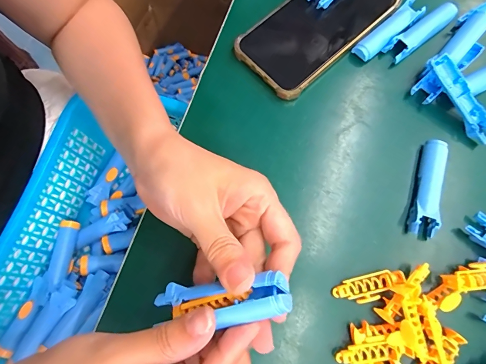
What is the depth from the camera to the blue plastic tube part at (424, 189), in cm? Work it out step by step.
Edge pixels: (439, 140), (421, 237)
Real size parallel to the image plane ≈ 7.7 cm
Size in the image = √((439 − 421)² + (237 − 140)²) = 99 px
Focal length ≈ 340 px
Depth = focal length × real size ÷ size in the image = 340 × 7.7 ÷ 99 = 26.4 cm
